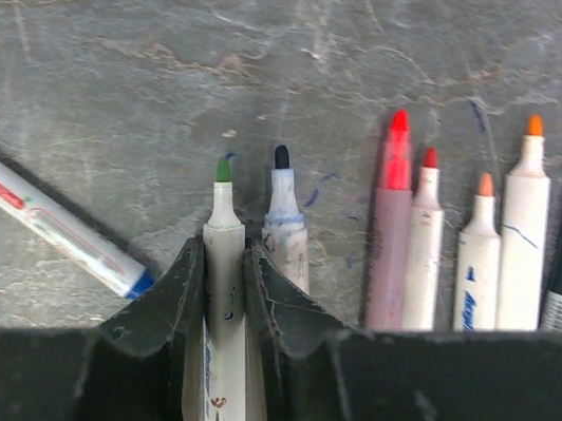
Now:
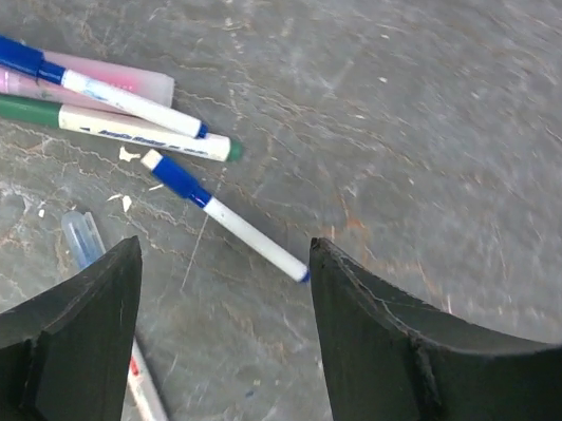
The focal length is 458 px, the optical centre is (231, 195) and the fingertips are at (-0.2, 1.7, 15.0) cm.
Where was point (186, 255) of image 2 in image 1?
[3, 1]
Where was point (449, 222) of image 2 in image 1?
out of view
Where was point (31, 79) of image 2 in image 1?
out of view
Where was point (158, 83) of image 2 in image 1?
out of view
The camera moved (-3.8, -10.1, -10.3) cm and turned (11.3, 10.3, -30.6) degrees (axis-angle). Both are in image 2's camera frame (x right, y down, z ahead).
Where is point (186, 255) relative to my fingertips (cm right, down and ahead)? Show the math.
Same point in image 1: (3, 1)
Lens distortion: small
Without the rotation = (3, 1) rotated by (-11.3, -10.3, 30.6) degrees = (32, -22)
Disparity in y = -22 - 255 = -277 px
Pixels from centre = -22 - 195 = -217 px
Depth = (focal length * move down - pixels from centre * move ahead) / disparity = (458 * (-10.1) - (-217) * (-10.3)) / (-277) = (-4625.8 - 2235.1) / (-277) = -6860.9 / (-277) = 24.8 cm
Right of the camera = (x - centre x) * depth / focal length = (186 - 231) * 24.8 / 458 = -2.4 cm
Down from the camera = (y - centre y) * depth / focal length = (255 - 195) * 24.8 / 458 = 3.2 cm
From the fingertips = (right, down, depth) - fingertips = (-2.4, 3.2, 24.8) - (-0.2, 1.7, 15.0) = (-2.2, 1.5, 9.8) cm
Would closing now pinch that exact spot? no
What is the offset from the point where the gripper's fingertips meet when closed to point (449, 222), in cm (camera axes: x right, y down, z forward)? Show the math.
Same point in image 1: out of view, so can't triangulate
Estimated depth ≈ 27.9 cm
Right of the camera = (x - centre x) * depth / focal length = (449 - 231) * 27.9 / 458 = 13.3 cm
Down from the camera = (y - centre y) * depth / focal length = (222 - 195) * 27.9 / 458 = 1.6 cm
From the fingertips = (right, down, depth) - fingertips = (13.3, 1.6, 27.9) - (-0.2, 1.7, 15.0) = (13.5, -0.1, 12.9) cm
Would closing now pinch that exact spot? no
